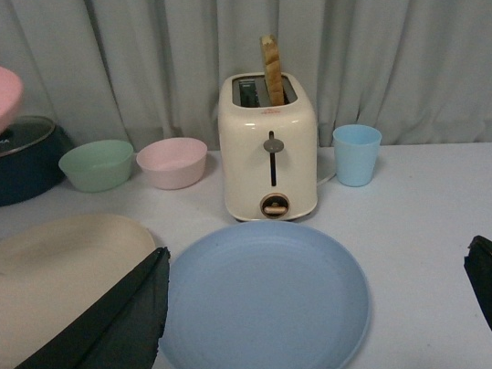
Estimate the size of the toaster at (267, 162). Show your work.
Real size ≈ 18.5 cm
Edge pixels: (266, 89), (269, 218)
Size in the image = sqrt((269 - 266)^2 + (218 - 89)^2) = 129 px
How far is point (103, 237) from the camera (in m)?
0.487
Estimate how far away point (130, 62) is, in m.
0.598
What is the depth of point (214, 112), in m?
0.649
